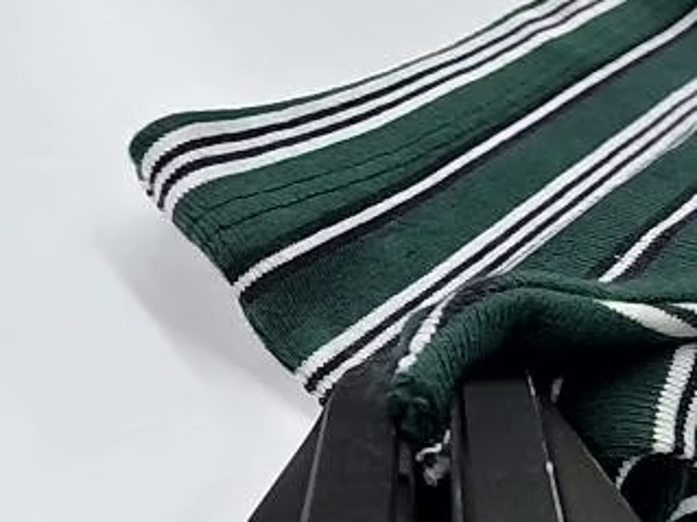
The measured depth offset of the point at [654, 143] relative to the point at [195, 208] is 3.1 centimetres.
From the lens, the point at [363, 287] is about 12.6 centimetres away.
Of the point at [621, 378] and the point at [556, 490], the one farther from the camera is the point at [621, 378].
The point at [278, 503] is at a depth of 6.4 centimetres.
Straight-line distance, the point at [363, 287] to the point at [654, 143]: 8.8 centimetres.
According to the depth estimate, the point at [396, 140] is 15.4 centimetres from the camera.
